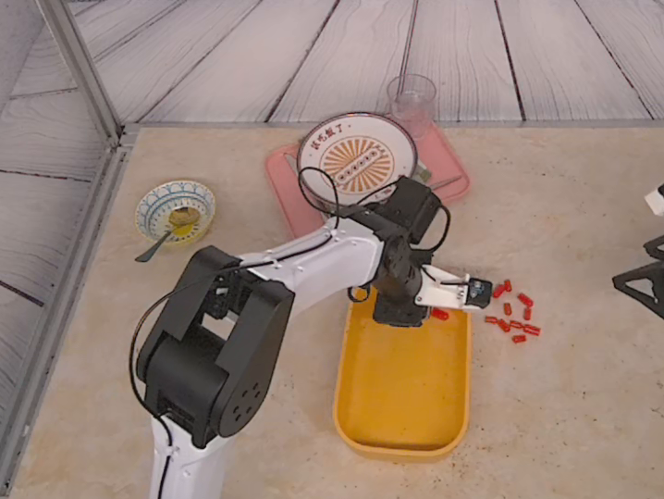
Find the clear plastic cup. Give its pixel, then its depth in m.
(411, 97), 1.223 m
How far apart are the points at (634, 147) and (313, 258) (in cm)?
76.7
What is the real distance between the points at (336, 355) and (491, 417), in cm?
21.8
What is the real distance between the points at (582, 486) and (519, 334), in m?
0.209
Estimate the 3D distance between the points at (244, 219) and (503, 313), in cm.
43.0
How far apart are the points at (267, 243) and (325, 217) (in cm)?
9.9
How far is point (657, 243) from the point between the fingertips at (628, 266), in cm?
4.8
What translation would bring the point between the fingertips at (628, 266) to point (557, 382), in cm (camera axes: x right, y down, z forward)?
-6.7, 16.6, 8.7
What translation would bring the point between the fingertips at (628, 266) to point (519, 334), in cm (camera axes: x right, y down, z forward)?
-11.0, 11.2, 13.2
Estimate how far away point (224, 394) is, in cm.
53.0
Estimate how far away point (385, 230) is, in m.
0.736
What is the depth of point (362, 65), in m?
1.175
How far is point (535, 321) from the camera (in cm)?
99.1
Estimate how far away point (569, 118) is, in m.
1.270
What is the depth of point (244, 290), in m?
0.578
